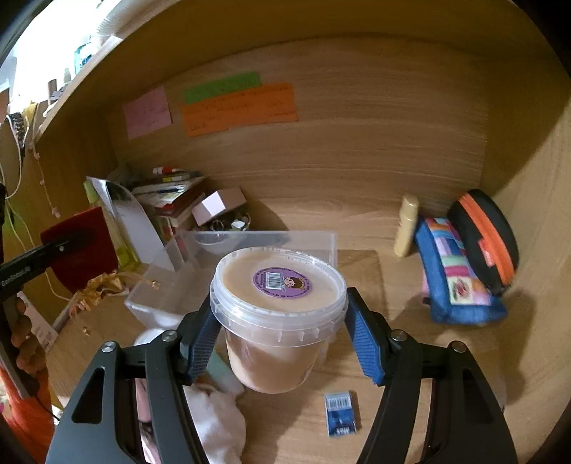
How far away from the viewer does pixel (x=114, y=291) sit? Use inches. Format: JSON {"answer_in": 6.6}
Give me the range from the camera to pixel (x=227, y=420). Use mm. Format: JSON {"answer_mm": 128}
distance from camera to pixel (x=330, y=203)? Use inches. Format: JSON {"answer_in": 14.3}
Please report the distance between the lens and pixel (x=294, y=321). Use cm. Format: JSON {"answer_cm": 7.7}
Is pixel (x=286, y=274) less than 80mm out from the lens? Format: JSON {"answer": false}
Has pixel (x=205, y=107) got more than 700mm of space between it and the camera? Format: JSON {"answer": false}
